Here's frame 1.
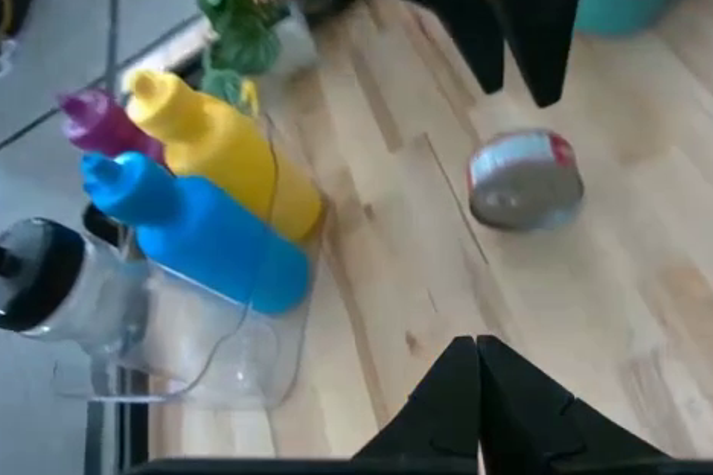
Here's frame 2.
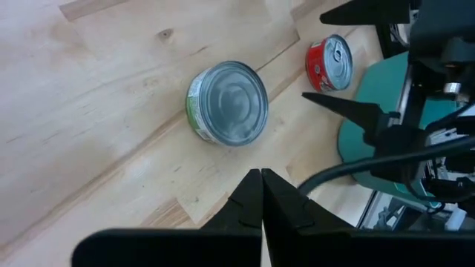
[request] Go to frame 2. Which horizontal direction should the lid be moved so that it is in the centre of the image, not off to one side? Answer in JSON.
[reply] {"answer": "left"}
